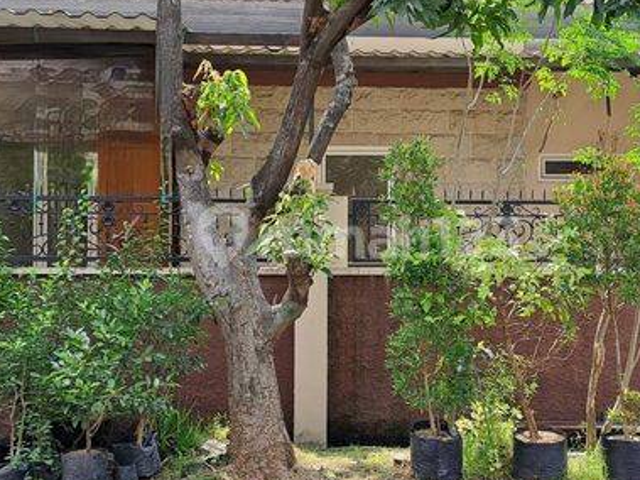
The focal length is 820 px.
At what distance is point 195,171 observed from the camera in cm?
615

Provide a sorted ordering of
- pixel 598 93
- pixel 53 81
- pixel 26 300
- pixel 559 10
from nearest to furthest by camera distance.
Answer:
1. pixel 559 10
2. pixel 26 300
3. pixel 598 93
4. pixel 53 81

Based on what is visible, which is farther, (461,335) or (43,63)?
(43,63)

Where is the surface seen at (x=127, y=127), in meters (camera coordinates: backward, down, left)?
(-9.69, -1.31, 2.23)

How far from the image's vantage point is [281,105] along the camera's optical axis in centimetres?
990

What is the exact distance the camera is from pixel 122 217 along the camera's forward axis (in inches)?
297

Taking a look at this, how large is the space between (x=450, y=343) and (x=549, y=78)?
280cm

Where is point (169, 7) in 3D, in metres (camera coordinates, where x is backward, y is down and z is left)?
(-6.11, -1.71, 1.10)

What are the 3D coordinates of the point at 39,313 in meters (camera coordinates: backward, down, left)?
(-5.72, 0.50, 1.91)

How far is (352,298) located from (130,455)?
2307mm

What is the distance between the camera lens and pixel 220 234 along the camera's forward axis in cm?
607

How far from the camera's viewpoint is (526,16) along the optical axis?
8.04 metres

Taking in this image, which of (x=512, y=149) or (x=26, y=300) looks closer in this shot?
(x=26, y=300)

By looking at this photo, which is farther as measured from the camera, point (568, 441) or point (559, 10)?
point (568, 441)

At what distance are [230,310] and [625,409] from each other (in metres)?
2.86

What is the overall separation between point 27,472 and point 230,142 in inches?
208

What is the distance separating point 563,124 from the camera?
32.0 ft

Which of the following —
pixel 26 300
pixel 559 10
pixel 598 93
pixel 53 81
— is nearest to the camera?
pixel 559 10

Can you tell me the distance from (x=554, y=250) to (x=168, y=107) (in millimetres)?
2985

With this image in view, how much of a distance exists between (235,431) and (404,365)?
4.17ft

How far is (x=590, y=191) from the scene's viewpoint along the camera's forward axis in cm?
552

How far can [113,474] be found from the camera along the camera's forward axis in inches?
220

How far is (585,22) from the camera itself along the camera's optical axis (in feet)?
20.6
